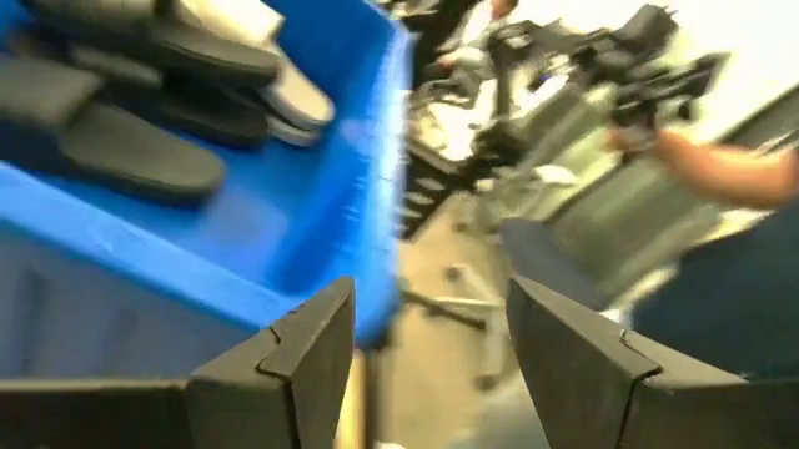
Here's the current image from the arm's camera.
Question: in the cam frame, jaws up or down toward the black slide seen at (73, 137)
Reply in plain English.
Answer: Camera frame says up.

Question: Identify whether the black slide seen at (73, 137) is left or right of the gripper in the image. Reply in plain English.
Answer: Left!

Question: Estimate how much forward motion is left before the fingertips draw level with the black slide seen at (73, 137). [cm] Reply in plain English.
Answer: I'd say 24.9cm.

